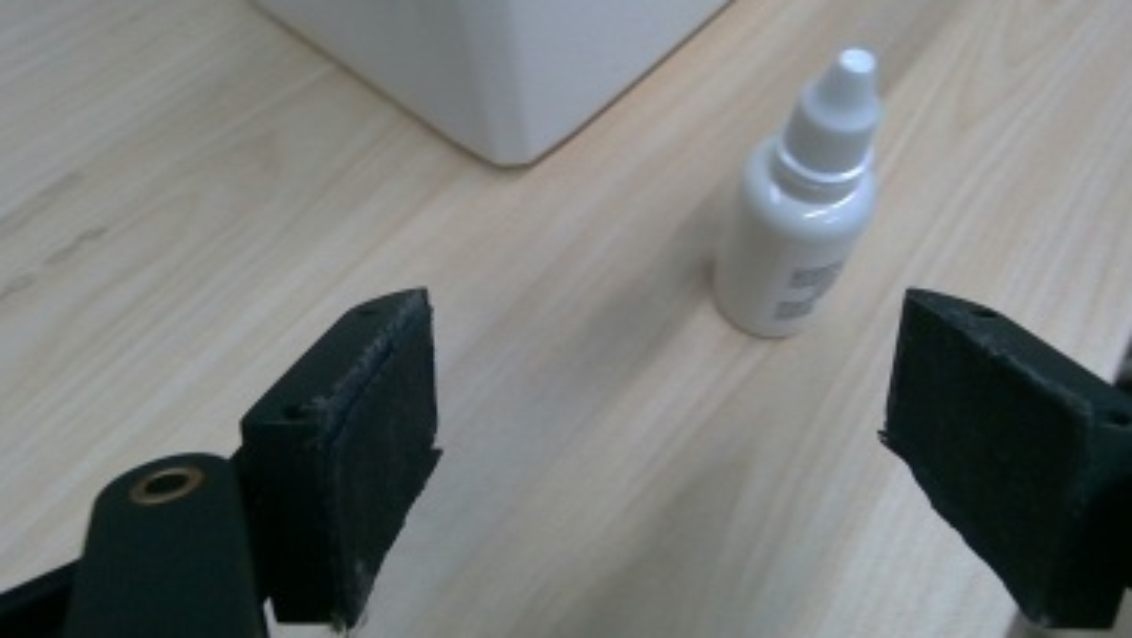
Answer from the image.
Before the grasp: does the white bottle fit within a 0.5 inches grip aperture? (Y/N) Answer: N.
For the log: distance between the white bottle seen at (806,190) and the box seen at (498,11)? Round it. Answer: They're about 3 inches apart.
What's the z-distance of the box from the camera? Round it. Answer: Around 6 inches.
